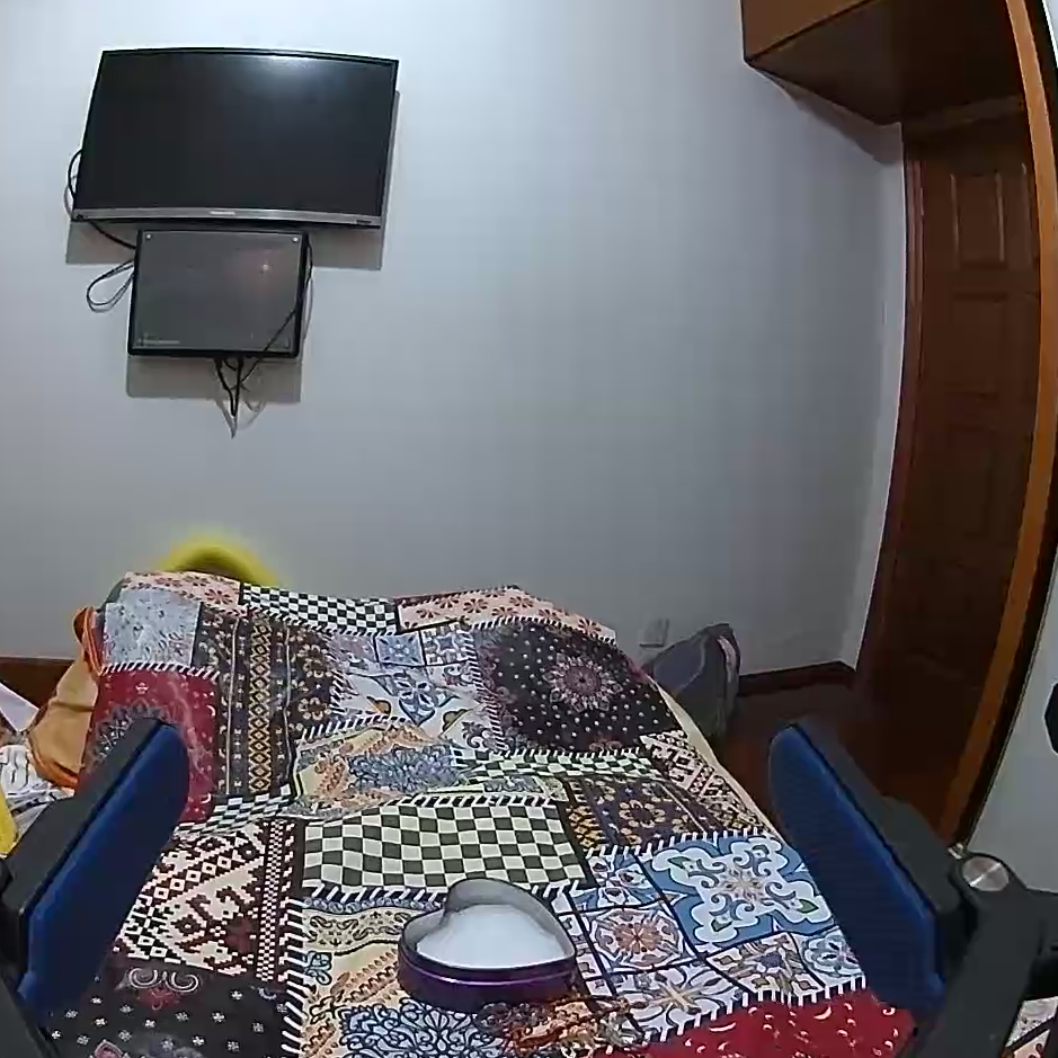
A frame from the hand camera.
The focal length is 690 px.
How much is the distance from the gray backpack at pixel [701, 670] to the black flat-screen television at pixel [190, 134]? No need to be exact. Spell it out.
one thousand eight hundred twenty-four millimetres
